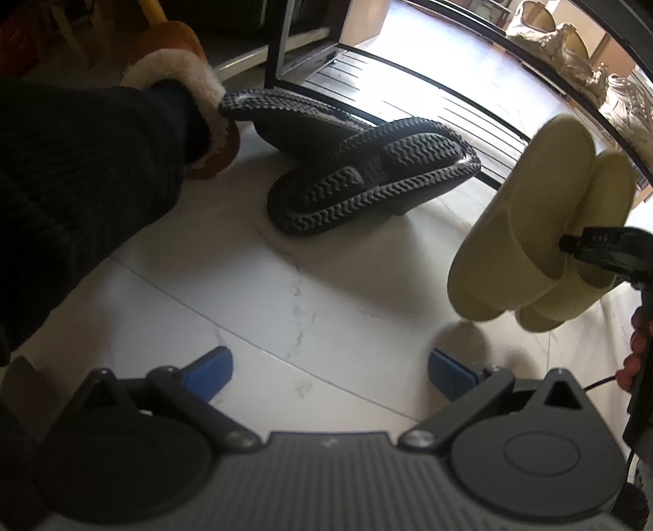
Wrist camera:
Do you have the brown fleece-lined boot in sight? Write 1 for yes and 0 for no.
1
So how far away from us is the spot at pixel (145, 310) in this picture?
26 centimetres.
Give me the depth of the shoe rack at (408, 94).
59 centimetres.
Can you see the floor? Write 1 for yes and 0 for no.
1
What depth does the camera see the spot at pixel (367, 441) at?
6 centimetres.
